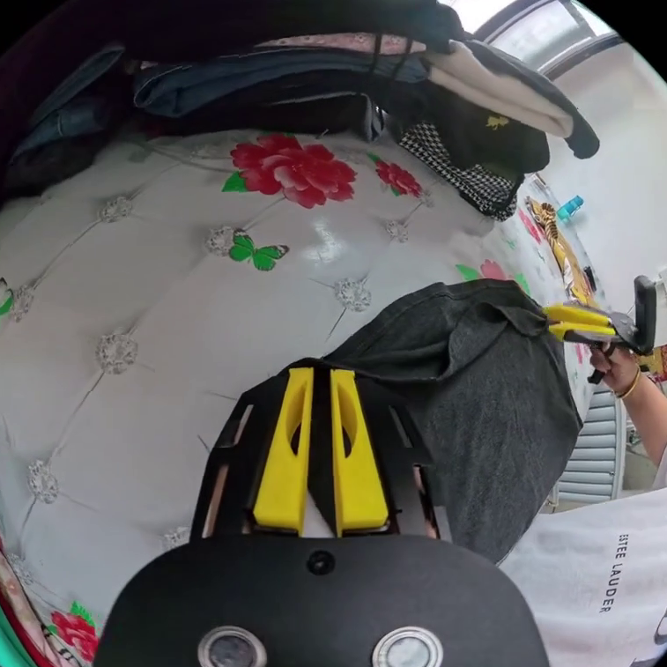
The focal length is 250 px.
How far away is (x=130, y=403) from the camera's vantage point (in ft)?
0.391

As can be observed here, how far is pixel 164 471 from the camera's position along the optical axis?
0.114m

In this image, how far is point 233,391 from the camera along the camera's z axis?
0.487 ft

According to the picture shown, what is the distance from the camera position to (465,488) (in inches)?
7.27

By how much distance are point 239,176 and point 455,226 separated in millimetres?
294

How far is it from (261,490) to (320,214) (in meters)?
0.232

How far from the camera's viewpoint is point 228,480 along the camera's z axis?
0.061m

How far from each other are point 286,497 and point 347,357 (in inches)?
5.11

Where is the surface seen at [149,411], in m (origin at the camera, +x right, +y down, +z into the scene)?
(-0.115, 0.044, 0.123)

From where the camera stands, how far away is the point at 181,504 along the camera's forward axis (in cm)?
11.1

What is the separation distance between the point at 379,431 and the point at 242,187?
235 mm

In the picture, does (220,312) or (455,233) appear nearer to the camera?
(220,312)

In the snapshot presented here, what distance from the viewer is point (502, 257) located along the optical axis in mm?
373

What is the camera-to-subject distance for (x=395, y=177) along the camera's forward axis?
30.9 centimetres

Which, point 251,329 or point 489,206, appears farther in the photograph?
point 489,206

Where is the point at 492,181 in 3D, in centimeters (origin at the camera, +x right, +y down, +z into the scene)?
(28.5, -28.5, 35.6)

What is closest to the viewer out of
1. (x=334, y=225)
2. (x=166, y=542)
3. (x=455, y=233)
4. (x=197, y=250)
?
(x=166, y=542)

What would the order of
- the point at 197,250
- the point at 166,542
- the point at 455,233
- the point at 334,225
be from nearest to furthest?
the point at 166,542
the point at 197,250
the point at 334,225
the point at 455,233

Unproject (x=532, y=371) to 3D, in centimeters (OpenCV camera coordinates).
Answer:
(29.0, 4.4, 28.9)

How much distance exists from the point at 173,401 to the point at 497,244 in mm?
512

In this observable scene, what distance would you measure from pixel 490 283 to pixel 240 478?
370mm

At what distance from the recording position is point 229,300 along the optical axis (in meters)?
0.167

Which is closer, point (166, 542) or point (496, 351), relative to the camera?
point (166, 542)
